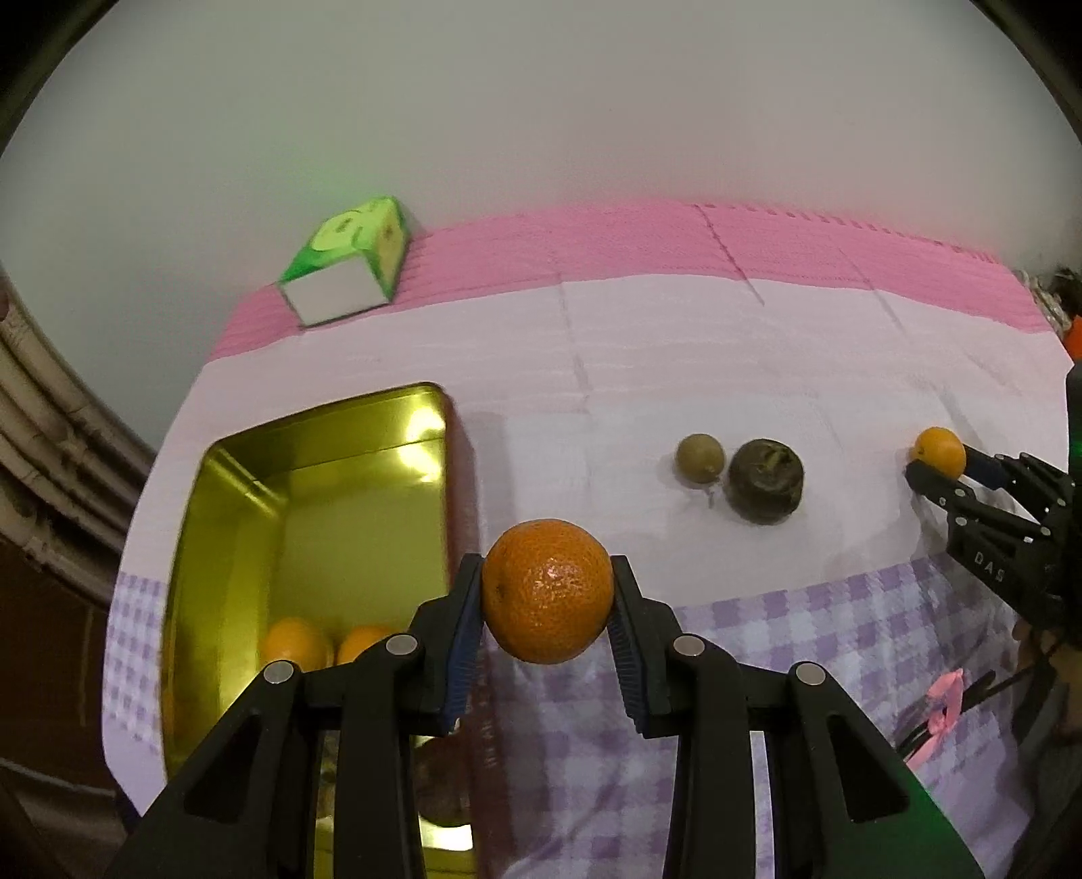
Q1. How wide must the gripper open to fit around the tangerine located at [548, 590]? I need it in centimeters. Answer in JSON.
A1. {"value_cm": 3.4}

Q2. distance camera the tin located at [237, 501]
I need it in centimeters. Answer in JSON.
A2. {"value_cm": 22.5}

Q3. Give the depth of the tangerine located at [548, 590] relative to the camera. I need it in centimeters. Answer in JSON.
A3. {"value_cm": 9.7}

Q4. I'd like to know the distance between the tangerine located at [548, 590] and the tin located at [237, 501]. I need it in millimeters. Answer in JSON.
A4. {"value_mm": 244}

